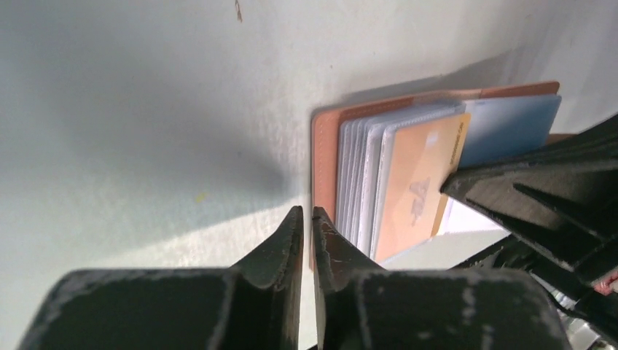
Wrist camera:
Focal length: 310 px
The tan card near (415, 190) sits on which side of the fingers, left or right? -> Right
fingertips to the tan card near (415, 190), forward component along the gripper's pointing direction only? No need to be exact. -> Roughly 2 cm
